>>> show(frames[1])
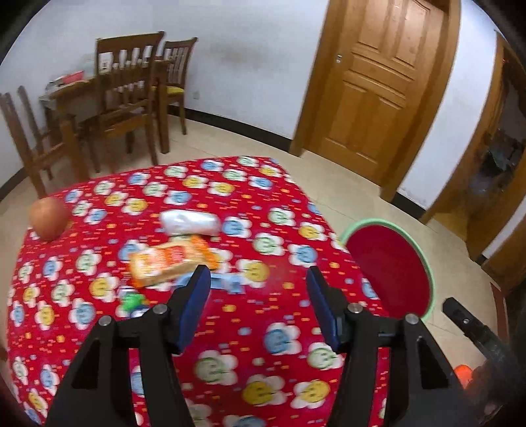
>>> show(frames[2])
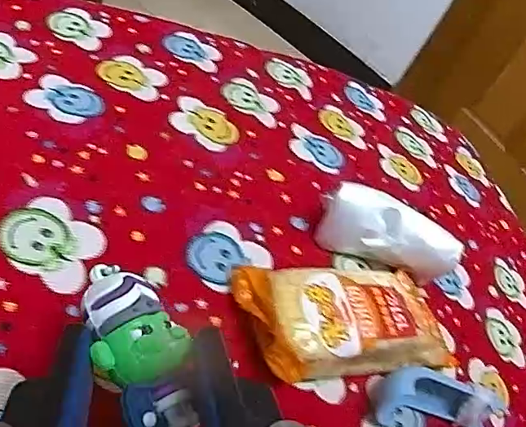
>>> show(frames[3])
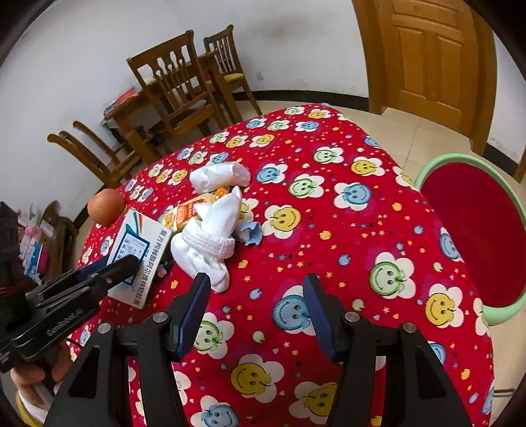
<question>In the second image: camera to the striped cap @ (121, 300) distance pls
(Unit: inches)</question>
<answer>~4.6 inches</answer>
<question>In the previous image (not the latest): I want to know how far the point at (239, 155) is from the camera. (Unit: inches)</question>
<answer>~10.0 inches</answer>
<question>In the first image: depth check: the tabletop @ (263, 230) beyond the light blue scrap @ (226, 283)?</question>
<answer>yes</answer>
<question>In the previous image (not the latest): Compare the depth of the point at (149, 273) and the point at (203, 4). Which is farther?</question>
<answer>the point at (203, 4)</answer>
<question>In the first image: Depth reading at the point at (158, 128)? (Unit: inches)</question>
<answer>~48.9 inches</answer>
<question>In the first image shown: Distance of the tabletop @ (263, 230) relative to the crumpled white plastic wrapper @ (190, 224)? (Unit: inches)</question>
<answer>~3.9 inches</answer>
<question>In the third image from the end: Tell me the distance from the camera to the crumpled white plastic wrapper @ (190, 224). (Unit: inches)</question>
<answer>~9.2 inches</answer>
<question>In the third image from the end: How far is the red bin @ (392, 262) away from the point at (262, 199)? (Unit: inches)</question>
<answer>~14.1 inches</answer>
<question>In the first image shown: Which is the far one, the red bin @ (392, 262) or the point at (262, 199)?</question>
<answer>the red bin @ (392, 262)</answer>
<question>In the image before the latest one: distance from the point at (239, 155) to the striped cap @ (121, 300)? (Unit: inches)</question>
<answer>~5.9 inches</answer>
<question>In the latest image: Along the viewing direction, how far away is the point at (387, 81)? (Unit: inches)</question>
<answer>~41.0 inches</answer>
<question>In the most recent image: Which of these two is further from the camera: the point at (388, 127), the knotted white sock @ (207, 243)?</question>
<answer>the point at (388, 127)</answer>
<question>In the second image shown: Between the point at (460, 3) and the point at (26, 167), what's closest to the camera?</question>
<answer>the point at (26, 167)</answer>
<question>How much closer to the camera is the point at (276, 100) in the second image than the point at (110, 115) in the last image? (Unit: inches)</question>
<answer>16.8 inches</answer>
